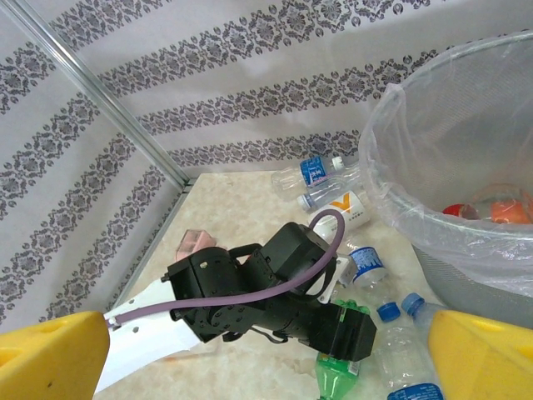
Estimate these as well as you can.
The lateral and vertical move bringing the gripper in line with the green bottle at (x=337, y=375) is 9.6 centimetres right and 32.7 centimetres down.
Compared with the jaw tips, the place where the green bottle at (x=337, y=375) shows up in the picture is lower.
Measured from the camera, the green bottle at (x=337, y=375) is 43.8 centimetres away.
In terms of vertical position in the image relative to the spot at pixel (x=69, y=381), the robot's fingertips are further up.
